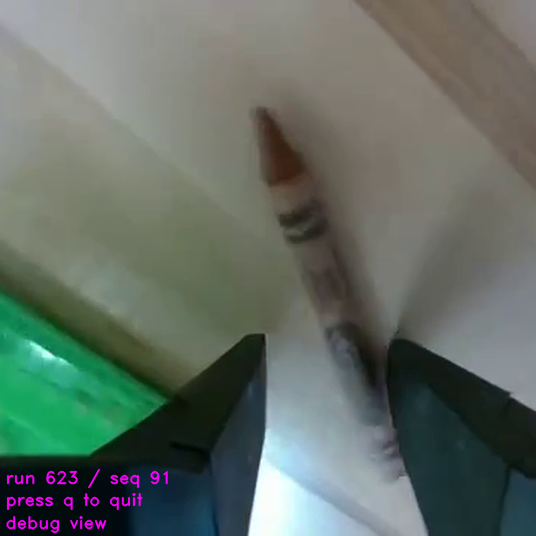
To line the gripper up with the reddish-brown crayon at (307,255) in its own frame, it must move 0.026 m up.
